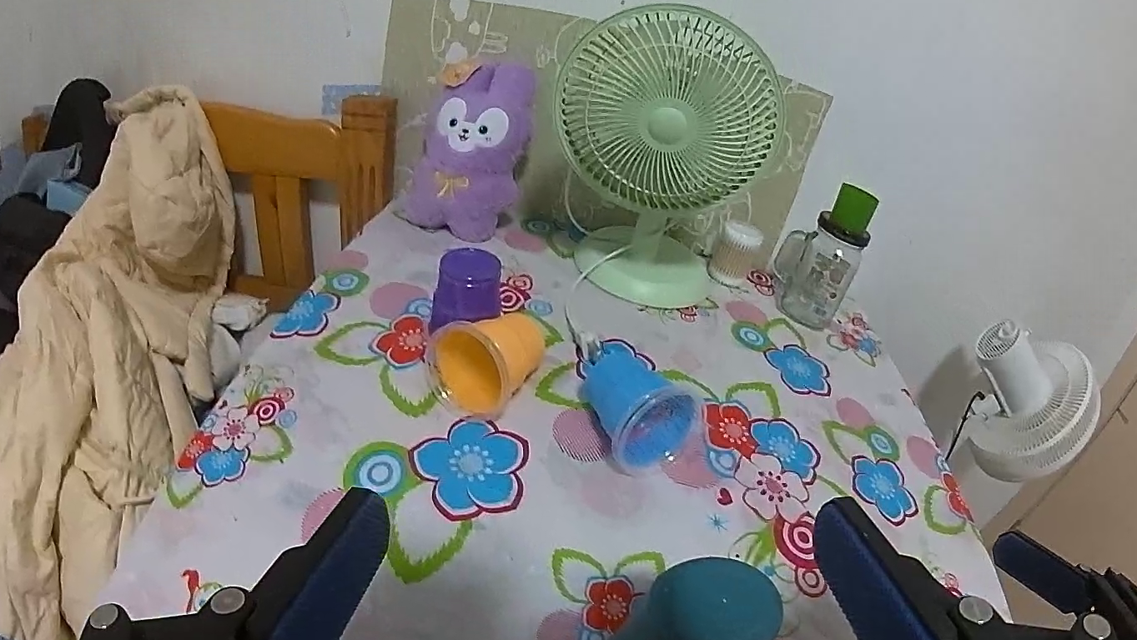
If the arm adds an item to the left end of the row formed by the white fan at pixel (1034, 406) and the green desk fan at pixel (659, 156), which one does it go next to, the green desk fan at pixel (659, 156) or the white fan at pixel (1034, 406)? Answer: the green desk fan
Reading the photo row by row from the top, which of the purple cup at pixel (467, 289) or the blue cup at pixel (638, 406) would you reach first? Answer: the purple cup
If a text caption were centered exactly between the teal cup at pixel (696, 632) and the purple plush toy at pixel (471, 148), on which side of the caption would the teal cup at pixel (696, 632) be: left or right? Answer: right
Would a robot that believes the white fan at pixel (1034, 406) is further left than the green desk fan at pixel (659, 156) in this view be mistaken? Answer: yes
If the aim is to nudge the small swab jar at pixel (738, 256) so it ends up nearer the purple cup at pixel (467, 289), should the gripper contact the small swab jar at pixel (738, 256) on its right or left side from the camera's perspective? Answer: right
